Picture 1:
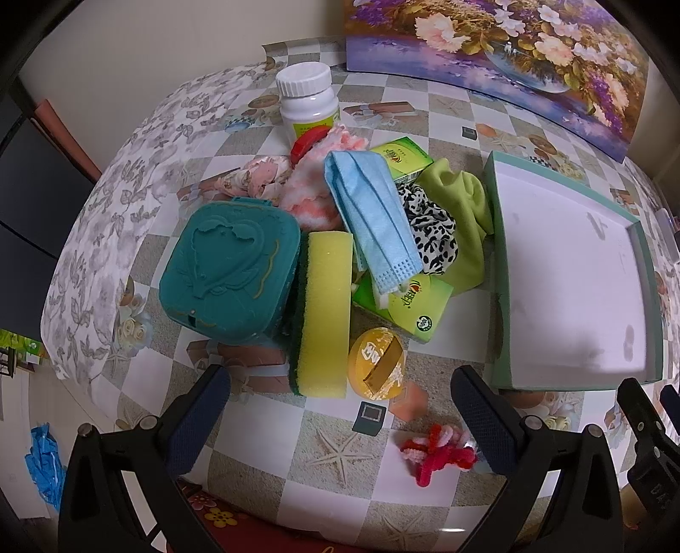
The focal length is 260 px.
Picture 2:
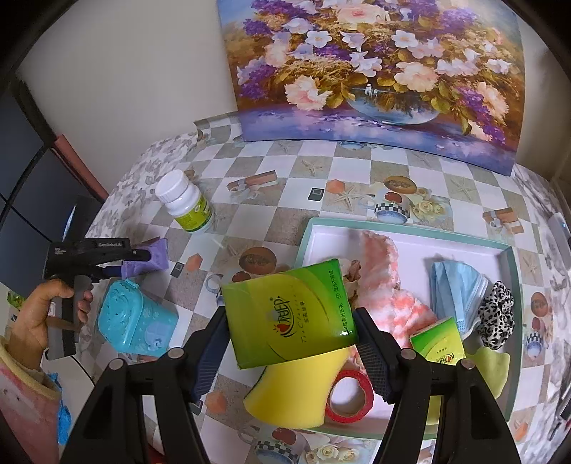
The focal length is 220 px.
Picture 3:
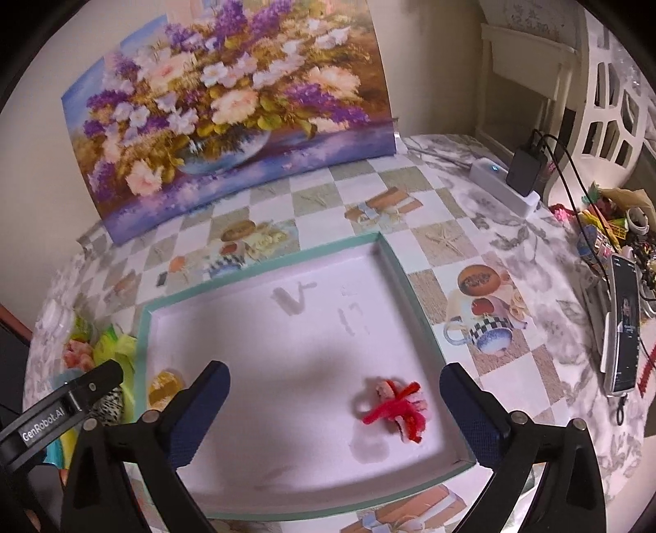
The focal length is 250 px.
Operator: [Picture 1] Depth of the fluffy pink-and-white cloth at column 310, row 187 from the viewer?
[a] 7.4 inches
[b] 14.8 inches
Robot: a
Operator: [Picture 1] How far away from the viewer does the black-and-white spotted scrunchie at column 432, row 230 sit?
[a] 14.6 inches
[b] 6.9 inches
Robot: b
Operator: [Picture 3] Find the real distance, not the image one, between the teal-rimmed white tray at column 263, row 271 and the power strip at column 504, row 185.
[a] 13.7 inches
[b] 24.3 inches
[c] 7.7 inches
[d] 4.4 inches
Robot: a
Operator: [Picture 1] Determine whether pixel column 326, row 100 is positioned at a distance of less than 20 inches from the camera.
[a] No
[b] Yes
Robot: b
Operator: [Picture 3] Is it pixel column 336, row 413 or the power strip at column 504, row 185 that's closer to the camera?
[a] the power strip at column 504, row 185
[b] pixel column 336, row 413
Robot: b
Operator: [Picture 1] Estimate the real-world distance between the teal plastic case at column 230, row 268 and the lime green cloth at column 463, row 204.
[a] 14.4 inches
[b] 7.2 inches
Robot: b
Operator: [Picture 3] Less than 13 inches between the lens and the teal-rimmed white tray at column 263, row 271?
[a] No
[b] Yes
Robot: b
